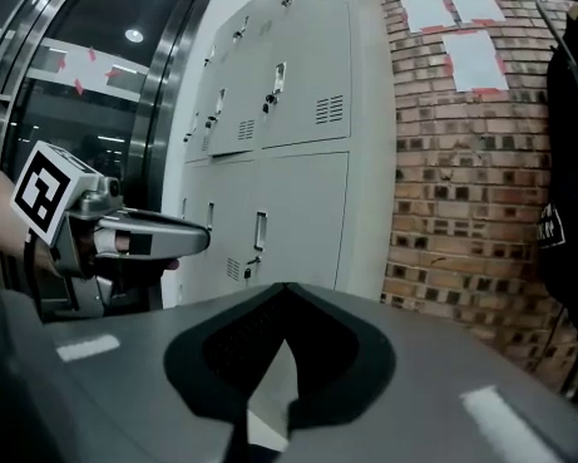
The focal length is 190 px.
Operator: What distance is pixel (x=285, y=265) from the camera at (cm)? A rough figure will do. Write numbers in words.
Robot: forty-seven centimetres
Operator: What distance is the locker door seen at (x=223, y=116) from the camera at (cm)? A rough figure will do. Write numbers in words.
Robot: sixty-one centimetres
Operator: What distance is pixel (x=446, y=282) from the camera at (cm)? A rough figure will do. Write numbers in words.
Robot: fifty-seven centimetres
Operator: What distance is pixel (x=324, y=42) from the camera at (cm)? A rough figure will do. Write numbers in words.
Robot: thirty-three centimetres
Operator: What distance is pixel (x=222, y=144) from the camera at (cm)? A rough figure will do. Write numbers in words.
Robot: sixty-one centimetres
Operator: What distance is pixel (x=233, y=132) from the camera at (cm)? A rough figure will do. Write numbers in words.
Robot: fifty-eight centimetres
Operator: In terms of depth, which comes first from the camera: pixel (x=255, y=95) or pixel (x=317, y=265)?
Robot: pixel (x=317, y=265)
